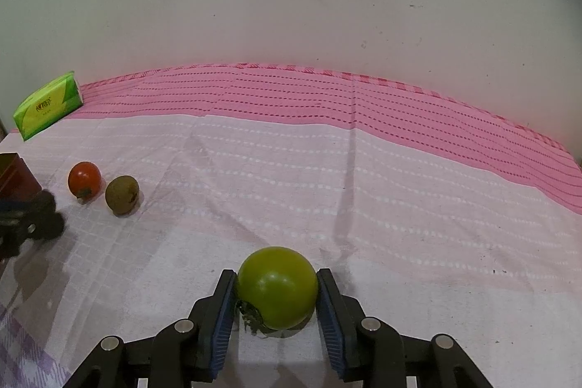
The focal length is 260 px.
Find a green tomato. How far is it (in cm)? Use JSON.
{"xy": [276, 280], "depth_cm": 9.3}
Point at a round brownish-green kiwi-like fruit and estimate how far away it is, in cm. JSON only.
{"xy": [123, 190], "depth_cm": 14.8}
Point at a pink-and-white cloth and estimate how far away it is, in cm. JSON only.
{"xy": [453, 219], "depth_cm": 14.6}
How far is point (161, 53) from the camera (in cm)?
33.2
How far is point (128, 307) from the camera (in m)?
0.12
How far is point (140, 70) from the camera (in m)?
0.36
